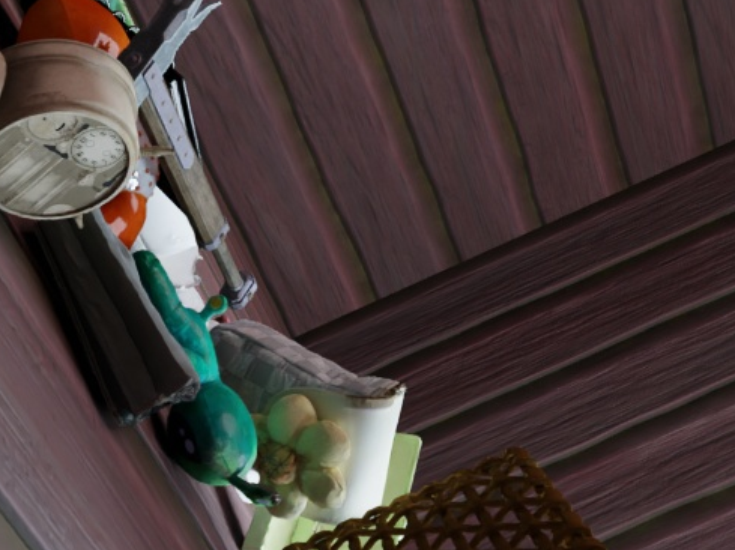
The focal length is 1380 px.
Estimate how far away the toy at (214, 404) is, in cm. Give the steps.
Endpoints: (151, 252), (213, 486)
Physical span ≈ 16.1 cm
Span in the image = √((213 - 151)² + (486 - 252)²) = 242 px
Distance from the camera = focal length × physical span / span in the image = 1380 × 16.1 / 242 = 91.8 cm
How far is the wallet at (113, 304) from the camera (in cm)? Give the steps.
Endpoints: (65, 219), (156, 411)
Physical span ≈ 12.1 cm
Span in the image = √((156 - 65)² + (411 - 219)²) = 212 px
Distance from the camera = focal length × physical span / span in the image = 1380 × 12.1 / 212 = 78.8 cm
